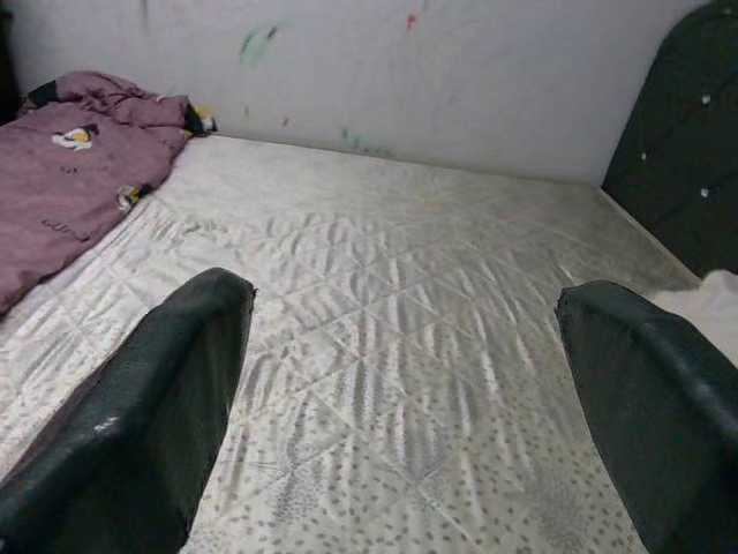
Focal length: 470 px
- camera-nearest of the point at (479, 412) and the point at (285, 38): The point at (479, 412).
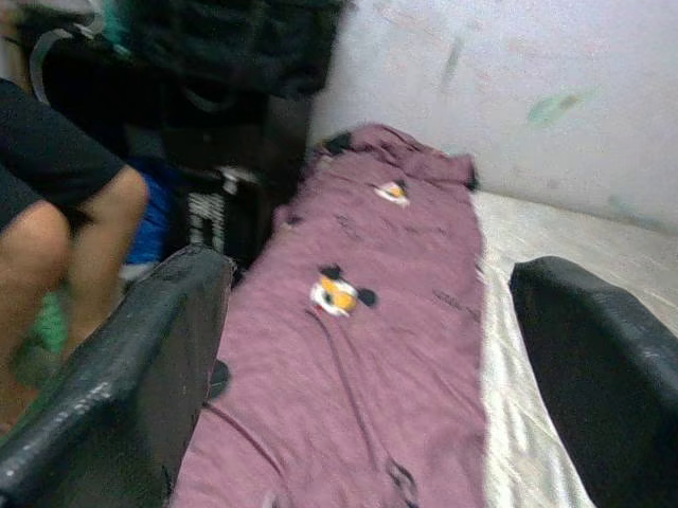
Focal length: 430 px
- camera-nearest of the point at (102, 176) and the point at (269, 491): The point at (269, 491).
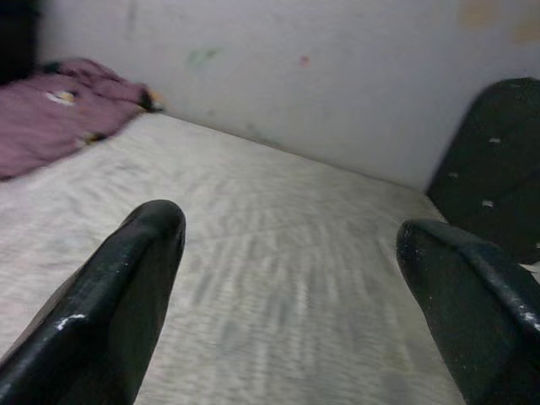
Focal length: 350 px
- camera-nearest of the point at (37, 121) and the point at (468, 358): The point at (468, 358).
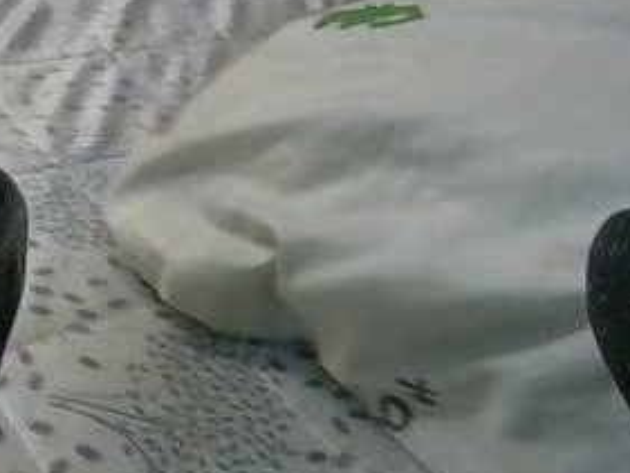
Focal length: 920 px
- camera-nearest of the point at (84, 252) and the point at (606, 337): The point at (606, 337).
